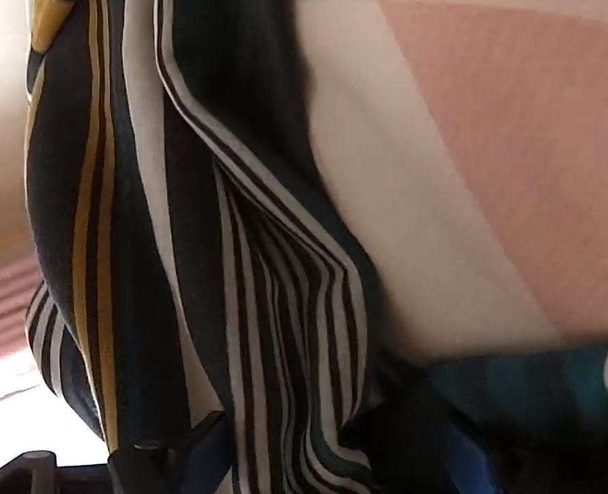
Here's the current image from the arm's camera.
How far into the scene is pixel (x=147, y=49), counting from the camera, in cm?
The camera is 15.1 centimetres from pixel (x=147, y=49).
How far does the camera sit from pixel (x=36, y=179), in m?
It's roughly 0.163 metres from the lens.
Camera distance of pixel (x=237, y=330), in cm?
It's about 14.1 centimetres away.
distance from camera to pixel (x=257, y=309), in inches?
It's 5.7 inches away.
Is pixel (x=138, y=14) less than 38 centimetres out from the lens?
Yep
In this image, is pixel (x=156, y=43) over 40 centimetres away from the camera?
Nope
